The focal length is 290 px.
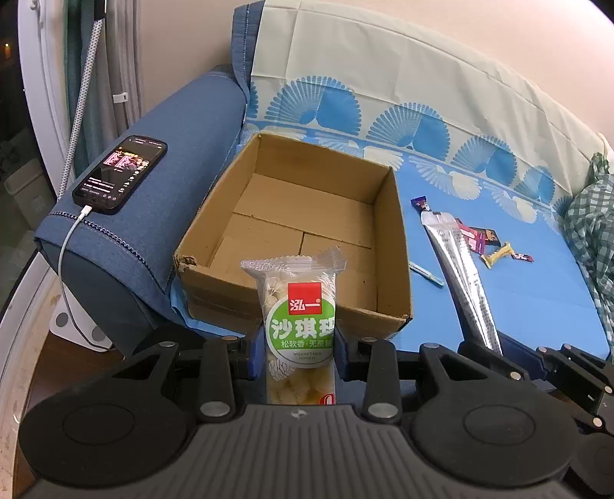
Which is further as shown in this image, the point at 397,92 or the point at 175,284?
the point at 397,92

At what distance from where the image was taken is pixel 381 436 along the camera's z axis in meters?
0.050

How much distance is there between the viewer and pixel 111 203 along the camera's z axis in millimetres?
285

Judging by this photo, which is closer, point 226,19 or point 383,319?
point 383,319

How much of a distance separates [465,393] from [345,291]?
1.267 feet

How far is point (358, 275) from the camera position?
1.544ft

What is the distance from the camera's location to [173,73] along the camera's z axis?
0.828m

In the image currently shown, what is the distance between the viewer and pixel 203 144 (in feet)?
1.547

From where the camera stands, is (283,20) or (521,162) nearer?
(283,20)

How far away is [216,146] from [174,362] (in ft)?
1.710

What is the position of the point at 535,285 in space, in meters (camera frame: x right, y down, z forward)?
(0.634, 0.077, 0.575)

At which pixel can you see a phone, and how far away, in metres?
(121, 173), 0.317 metres

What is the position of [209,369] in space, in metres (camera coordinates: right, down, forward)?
(-0.027, 0.033, 0.077)

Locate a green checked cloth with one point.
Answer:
(591, 230)

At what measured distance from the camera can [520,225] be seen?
738 millimetres

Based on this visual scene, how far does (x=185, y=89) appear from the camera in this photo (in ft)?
1.888

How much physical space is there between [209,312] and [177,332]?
0.184ft

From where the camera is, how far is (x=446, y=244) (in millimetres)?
176

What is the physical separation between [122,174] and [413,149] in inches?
31.44

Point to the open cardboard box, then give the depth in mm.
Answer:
[307,214], 547 mm
